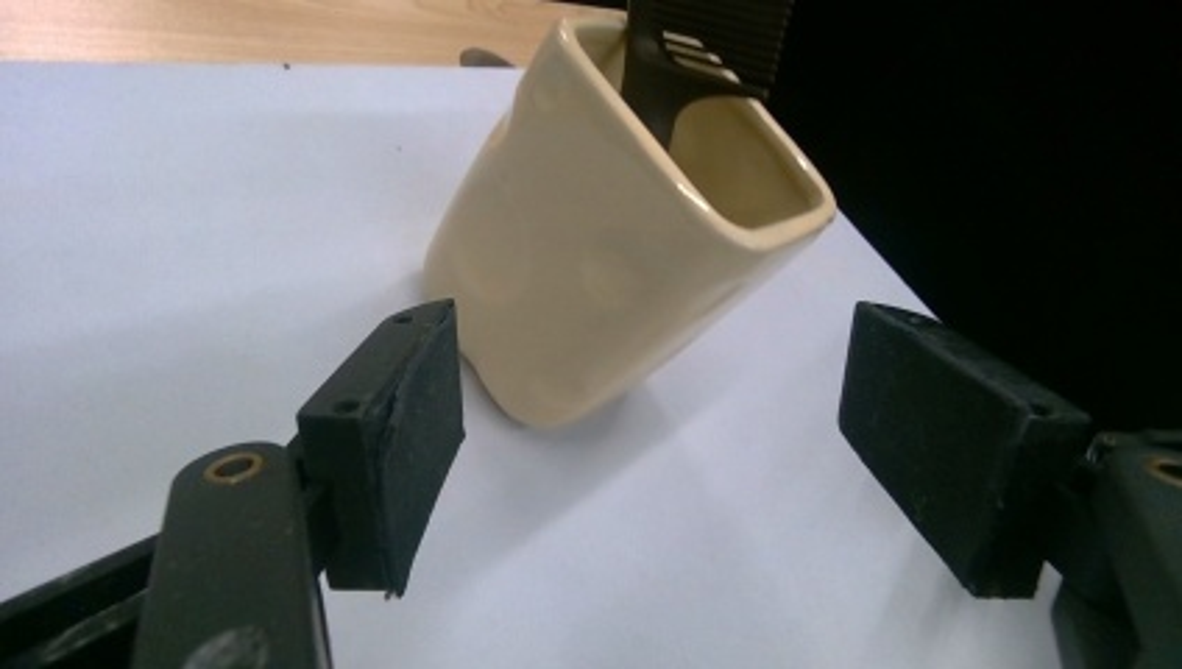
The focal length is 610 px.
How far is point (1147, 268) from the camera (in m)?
0.77
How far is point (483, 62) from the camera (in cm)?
38.5
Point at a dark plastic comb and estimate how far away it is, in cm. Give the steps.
Pixel: (703, 43)
Edges: (625, 73), (773, 73)
Size in pixels = 773 - 625 = 148 px
Physical size ≈ 4.3 cm
Depth = focal length * physical size / size in pixels = 610 * 4.3 / 148 = 17.7 cm
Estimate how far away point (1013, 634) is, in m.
0.31
